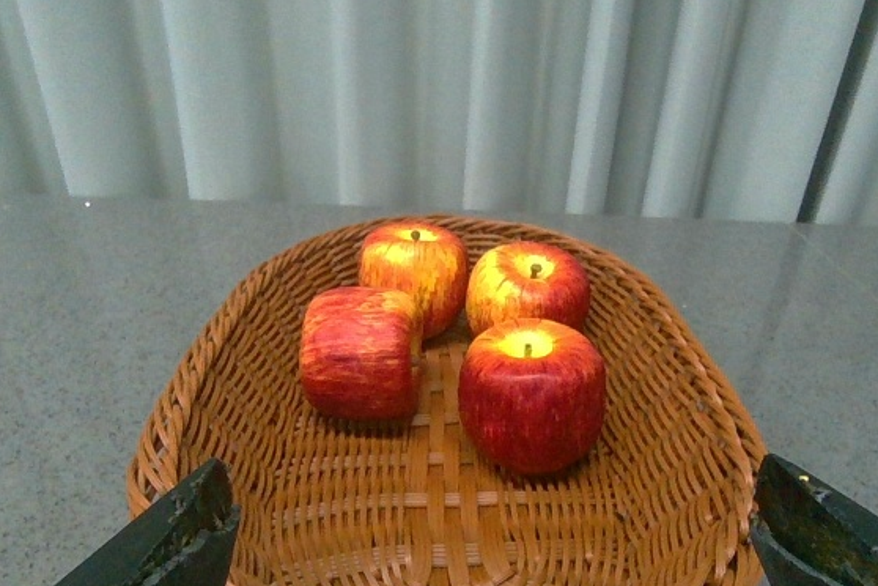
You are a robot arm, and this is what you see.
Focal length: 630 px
Prompt: Which way should I jog the tool to line it up with the wicker basket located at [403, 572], left or right?
Response: Left

Prompt: find the forward offset of the wicker basket from the fingertips along the approach axis
Response: Approx. 3.6 inches

Prompt: How far am I from the apple located at [532, 372], measured at the fingertips?
Response: Approx. 6.5 inches

Prompt: How far above or below the gripper's pointing line does the wicker basket sit in the in-hand camera?
Response: 5.5 inches down

